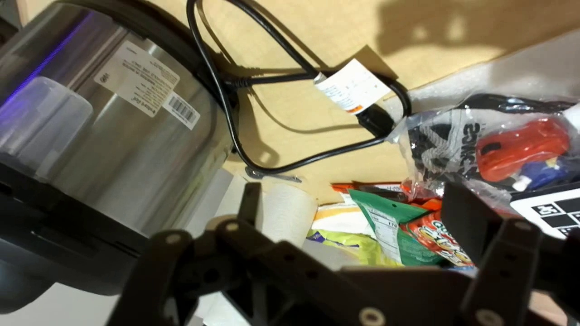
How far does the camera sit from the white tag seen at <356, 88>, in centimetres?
28.5 centimetres.
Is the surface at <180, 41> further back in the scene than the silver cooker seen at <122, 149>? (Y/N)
Y.
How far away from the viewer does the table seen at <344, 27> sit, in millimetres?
279 millimetres.
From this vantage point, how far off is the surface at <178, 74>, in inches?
13.6 inches.
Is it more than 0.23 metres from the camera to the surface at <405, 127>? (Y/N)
Y.
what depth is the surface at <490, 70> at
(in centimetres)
25.0 centimetres.
